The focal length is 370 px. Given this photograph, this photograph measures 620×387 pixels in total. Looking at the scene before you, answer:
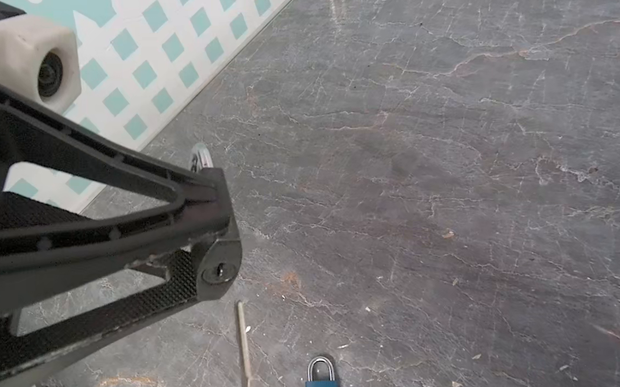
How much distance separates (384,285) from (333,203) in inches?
3.65

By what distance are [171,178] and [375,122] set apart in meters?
0.337

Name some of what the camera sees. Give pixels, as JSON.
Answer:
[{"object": "key", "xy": [245, 350]}]

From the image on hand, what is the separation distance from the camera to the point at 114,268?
83mm

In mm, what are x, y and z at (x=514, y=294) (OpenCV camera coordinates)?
(148, 71, 295)

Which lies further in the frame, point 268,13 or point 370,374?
point 268,13

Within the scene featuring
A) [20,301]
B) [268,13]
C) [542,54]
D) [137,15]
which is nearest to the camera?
[20,301]

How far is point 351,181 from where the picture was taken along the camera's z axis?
38.6 cm

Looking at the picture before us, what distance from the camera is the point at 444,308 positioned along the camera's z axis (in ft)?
0.982

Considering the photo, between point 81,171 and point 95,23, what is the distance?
47.6cm

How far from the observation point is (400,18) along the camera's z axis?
19.76 inches

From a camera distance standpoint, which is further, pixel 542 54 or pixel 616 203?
pixel 542 54

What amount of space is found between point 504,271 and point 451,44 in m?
0.259

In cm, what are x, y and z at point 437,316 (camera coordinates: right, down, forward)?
(9.6, 9.0, 29.7)

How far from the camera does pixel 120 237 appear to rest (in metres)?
0.085

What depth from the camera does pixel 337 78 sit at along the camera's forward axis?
18.72 inches

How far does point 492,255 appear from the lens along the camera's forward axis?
0.314 meters

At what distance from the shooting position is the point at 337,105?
0.449 m
